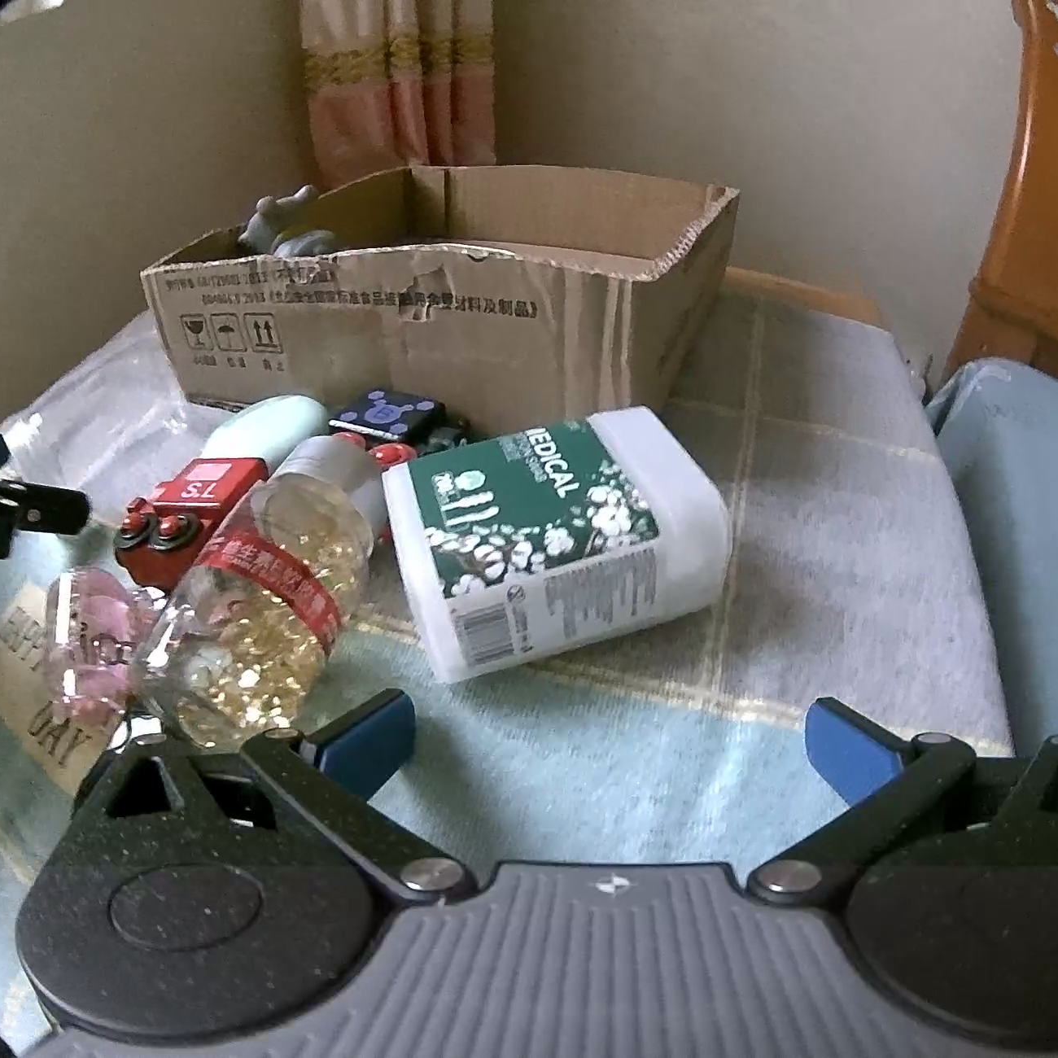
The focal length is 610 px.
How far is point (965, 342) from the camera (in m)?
0.66
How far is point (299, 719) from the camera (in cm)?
14.7
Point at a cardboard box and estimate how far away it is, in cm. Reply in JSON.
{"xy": [522, 295], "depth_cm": 17.9}
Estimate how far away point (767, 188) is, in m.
0.76
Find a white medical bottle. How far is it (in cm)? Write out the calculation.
Pixel: (558, 538)
Edges: (403, 579), (718, 492)
Size in pixels = √((718 − 403)² + (579 − 492)²) = 327 px
Physical size ≈ 8.2 cm
Depth = focal length × physical size / size in pixels = 610 × 8.2 / 327 = 15.3 cm
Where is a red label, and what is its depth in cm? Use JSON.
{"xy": [242, 553], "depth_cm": 12.8}
